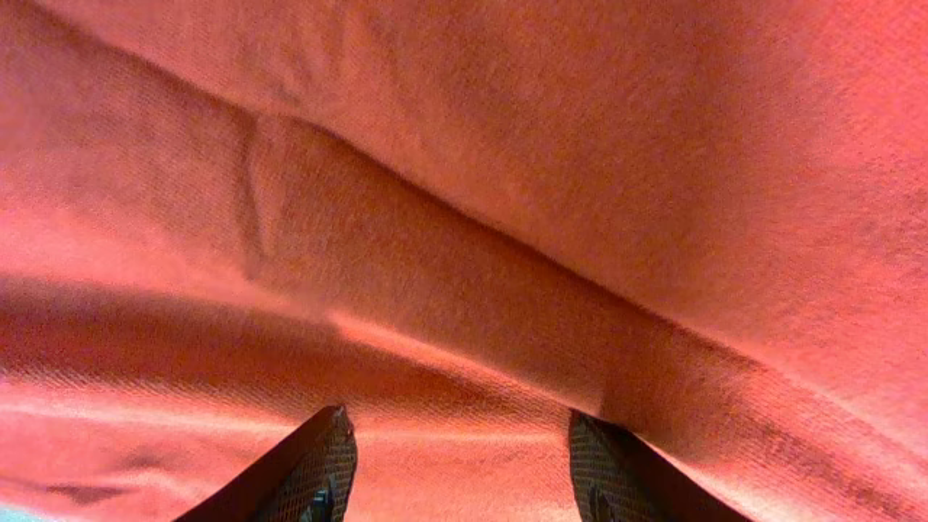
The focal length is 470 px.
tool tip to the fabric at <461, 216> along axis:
1.0 cm
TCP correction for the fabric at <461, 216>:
0.0 cm to the right, 4.2 cm up
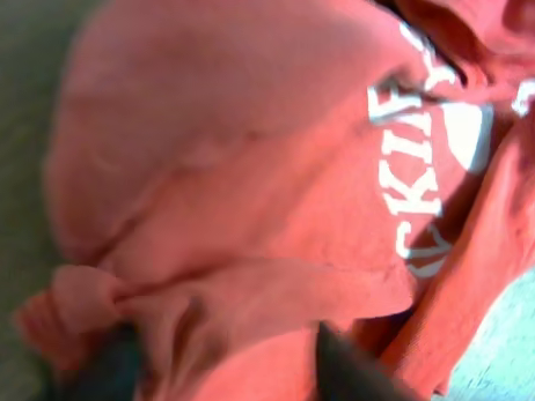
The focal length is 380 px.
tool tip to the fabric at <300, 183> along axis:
5.6 cm
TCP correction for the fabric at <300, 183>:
2.7 cm to the right, 2.1 cm up
